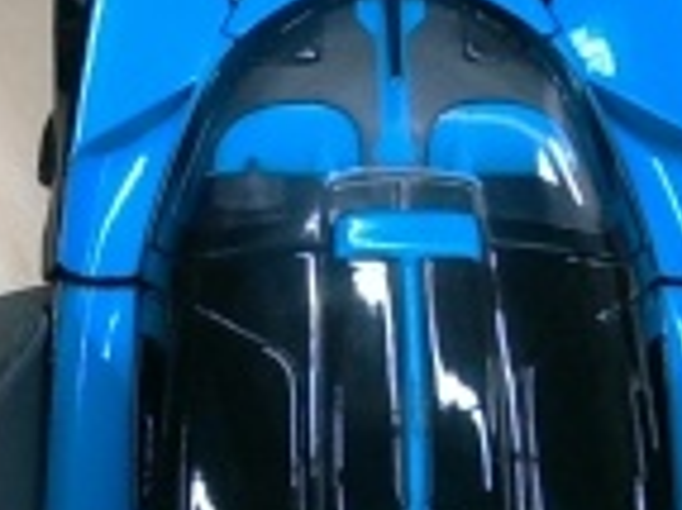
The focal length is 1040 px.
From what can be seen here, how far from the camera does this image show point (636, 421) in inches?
3.11

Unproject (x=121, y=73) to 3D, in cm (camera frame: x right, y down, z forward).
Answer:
(-1.9, -1.5, 8.8)

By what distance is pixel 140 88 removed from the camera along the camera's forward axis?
3.44 inches

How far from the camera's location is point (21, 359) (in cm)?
7.8

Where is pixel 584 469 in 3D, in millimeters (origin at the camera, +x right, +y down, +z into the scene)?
(18, 16, 77)

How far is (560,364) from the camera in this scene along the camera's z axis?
0.078 meters

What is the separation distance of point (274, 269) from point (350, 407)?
1.2 centimetres

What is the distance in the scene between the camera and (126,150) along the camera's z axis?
0.086m

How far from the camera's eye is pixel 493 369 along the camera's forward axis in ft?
0.252

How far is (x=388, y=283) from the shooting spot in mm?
77

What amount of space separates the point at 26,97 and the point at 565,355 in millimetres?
119

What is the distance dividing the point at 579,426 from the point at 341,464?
1.8cm

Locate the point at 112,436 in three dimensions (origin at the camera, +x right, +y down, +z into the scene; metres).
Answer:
(-0.018, 0.014, 0.078)

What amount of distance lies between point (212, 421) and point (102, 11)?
0.037 m

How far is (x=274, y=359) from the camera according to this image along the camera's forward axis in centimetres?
7.8

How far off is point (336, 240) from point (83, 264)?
0.81 inches

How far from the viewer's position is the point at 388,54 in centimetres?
8.9

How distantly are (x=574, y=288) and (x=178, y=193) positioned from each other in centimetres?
3.2
